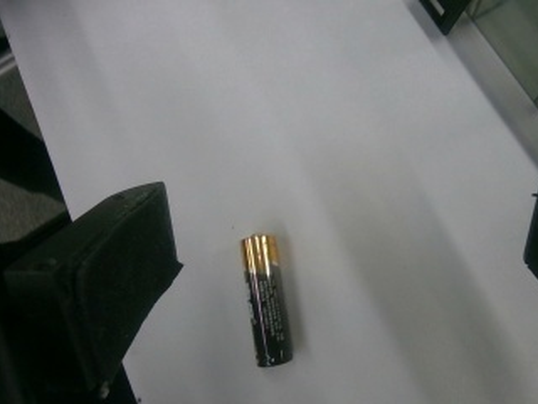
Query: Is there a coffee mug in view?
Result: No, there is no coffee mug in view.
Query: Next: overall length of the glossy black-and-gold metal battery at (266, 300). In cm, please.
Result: Looks like 4.9 cm.
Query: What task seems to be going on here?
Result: The gripper seems to be getting ready to pick up the object lying between its jaws.
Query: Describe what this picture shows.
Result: A black-and-gold battery lies on a plain white surface, with a dark gripper jaw at the left and part of another dark piece at the right edge.
